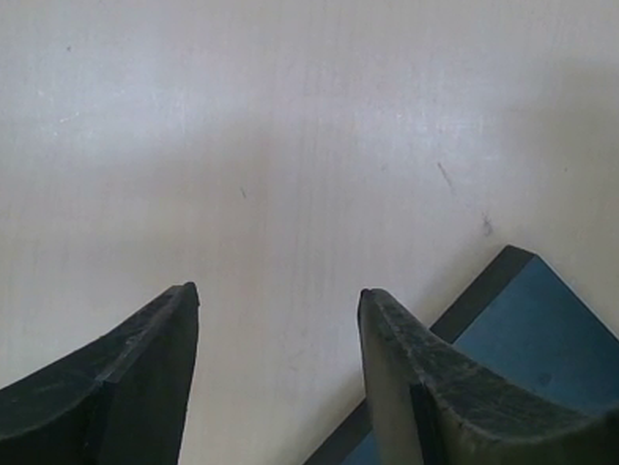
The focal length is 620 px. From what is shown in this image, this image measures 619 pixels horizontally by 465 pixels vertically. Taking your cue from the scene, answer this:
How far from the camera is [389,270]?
27.9cm

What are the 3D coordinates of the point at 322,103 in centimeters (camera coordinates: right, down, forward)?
(0.5, -5.5, 26.3)

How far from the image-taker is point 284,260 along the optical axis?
0.271m

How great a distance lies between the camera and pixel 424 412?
7.7cm

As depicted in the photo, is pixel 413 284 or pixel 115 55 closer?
pixel 115 55

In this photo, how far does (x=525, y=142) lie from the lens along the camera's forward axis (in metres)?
0.280

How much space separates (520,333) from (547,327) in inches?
0.50

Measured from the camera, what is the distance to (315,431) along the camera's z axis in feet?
0.932

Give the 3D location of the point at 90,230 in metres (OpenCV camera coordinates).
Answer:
(-0.091, -0.001, 0.256)

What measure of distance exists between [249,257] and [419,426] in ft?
0.642

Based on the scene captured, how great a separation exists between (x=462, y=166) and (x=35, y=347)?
0.201 meters

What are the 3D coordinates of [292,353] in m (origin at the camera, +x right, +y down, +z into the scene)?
(-0.008, 0.054, 0.277)

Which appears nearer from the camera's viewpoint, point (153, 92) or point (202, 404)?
point (153, 92)

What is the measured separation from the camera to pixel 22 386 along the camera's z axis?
8.7 centimetres

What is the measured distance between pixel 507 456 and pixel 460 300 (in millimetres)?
245

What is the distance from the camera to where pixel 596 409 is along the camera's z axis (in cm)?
27.9

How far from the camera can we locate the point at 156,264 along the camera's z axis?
0.859 feet

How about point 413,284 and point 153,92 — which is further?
point 413,284

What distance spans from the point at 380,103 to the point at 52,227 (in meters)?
0.148

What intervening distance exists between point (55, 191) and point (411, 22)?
16.6 centimetres

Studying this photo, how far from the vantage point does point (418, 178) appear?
0.275 m
